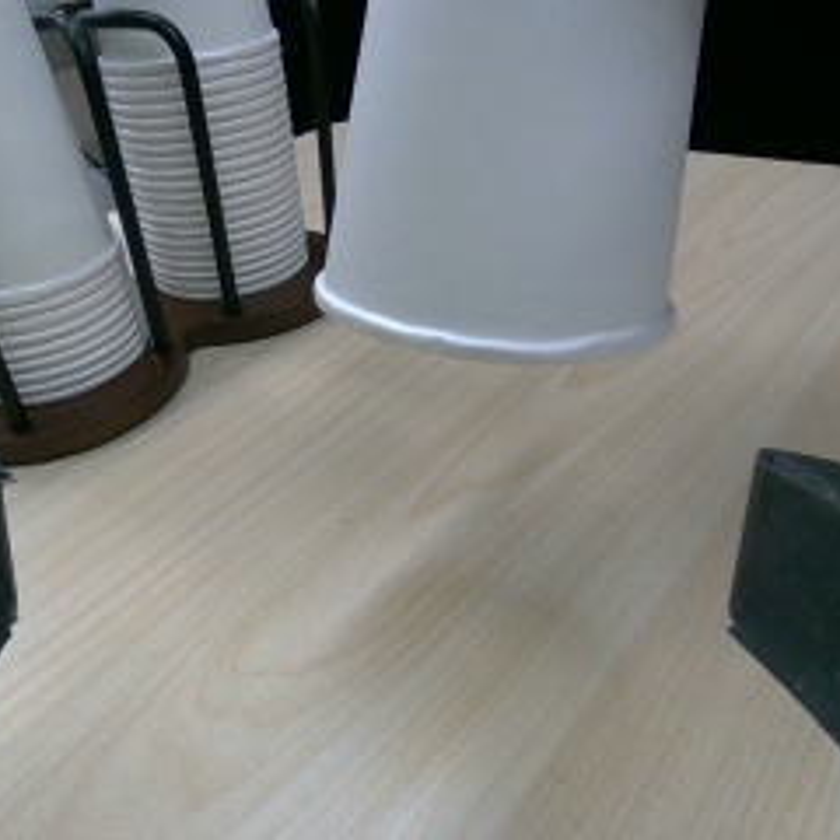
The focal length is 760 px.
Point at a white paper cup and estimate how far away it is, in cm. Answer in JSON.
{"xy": [509, 201], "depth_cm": 13.2}
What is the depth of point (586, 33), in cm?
12.4
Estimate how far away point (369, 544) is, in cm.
21.8
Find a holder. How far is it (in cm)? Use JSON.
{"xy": [29, 432], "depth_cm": 26.6}
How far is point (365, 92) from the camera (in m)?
0.142
